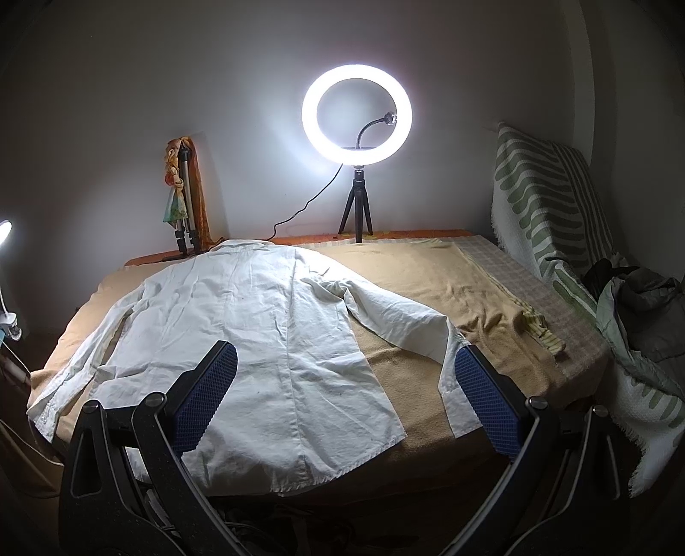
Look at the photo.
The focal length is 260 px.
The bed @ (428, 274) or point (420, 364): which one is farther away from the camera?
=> bed @ (428, 274)
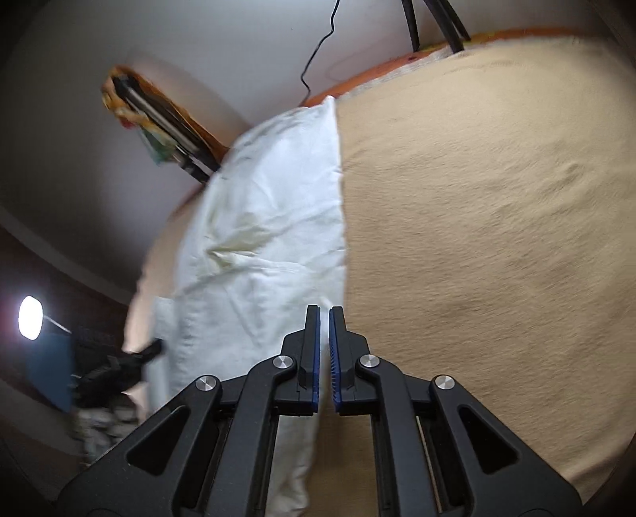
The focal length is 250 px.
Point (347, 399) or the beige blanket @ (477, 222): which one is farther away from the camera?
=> beige blanket @ (477, 222)
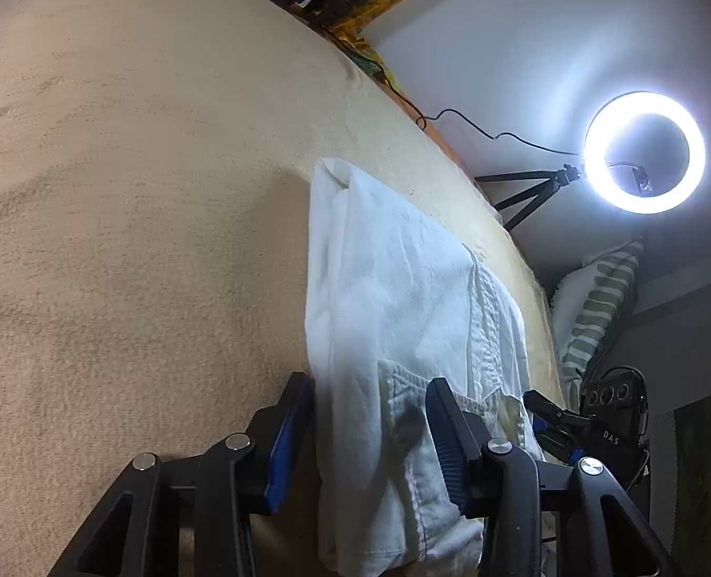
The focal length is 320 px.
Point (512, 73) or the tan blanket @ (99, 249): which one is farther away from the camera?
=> point (512, 73)
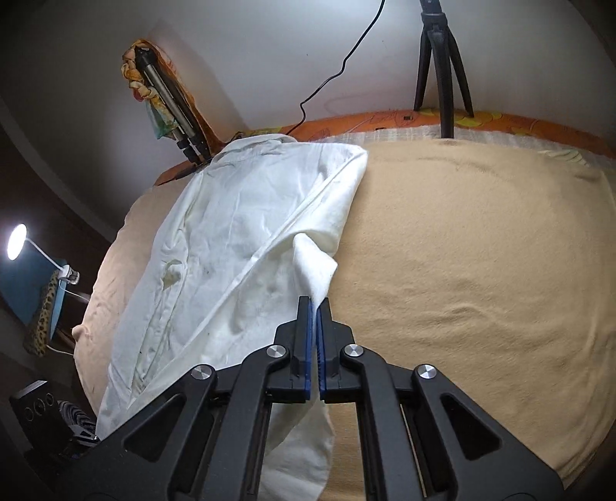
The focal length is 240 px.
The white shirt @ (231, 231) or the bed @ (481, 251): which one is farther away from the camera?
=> white shirt
